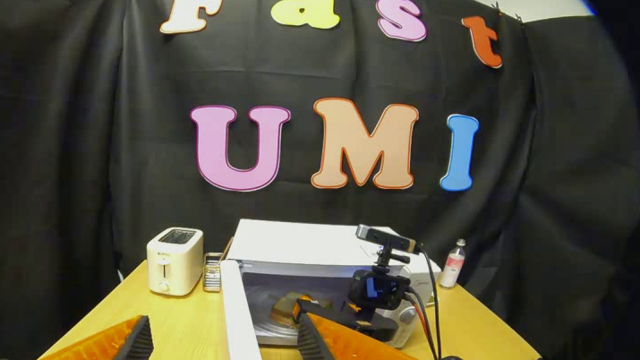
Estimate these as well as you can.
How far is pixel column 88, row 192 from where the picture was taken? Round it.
63 cm.
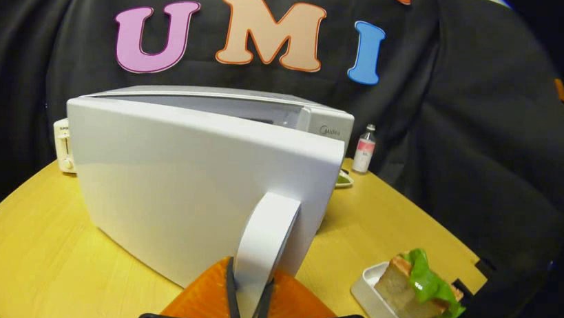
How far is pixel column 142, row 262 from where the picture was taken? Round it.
23 cm.
